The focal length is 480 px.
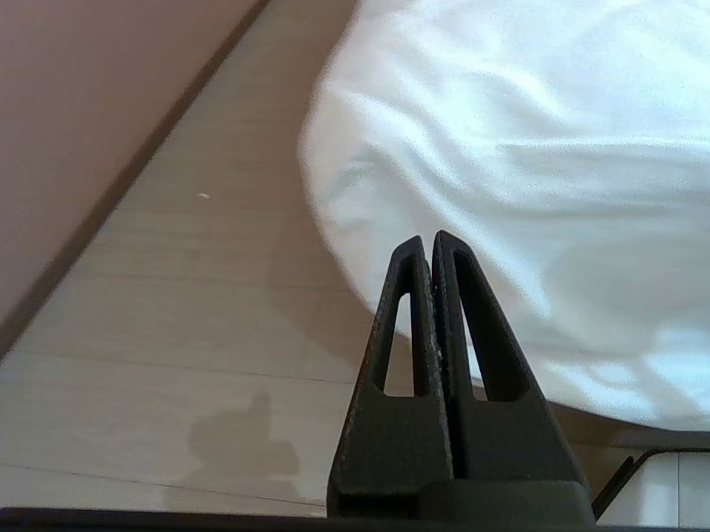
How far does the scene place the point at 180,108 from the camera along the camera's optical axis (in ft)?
4.786

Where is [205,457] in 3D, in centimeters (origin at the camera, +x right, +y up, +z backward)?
(-23.8, -30.7, -78.6)

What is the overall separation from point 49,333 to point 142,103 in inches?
25.06

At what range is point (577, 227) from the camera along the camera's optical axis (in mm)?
360

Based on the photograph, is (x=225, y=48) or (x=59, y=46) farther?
(x=225, y=48)

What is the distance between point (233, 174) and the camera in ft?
4.105

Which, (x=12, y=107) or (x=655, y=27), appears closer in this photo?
(x=655, y=27)

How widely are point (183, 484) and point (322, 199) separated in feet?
1.903

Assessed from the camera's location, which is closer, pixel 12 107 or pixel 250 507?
pixel 250 507

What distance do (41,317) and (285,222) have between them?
527mm

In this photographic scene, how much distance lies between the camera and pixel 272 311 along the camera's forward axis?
0.955m

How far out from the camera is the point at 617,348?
0.435 meters

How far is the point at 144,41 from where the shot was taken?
1283 mm

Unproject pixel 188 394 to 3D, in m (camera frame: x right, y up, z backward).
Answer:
(-0.290, -0.225, -0.861)

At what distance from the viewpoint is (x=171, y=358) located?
35.97 inches

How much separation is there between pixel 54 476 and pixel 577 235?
2.829 ft

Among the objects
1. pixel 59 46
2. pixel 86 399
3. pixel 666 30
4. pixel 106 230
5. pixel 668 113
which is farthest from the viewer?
pixel 106 230

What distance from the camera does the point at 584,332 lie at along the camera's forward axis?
0.418m

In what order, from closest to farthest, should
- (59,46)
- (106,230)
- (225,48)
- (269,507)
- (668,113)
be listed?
(668,113), (269,507), (59,46), (106,230), (225,48)

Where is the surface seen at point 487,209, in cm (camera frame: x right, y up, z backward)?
(10.1, 4.3, -36.4)

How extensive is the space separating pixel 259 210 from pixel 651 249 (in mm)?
919

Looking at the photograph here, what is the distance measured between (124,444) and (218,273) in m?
0.366

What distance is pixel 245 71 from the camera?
1.592 metres
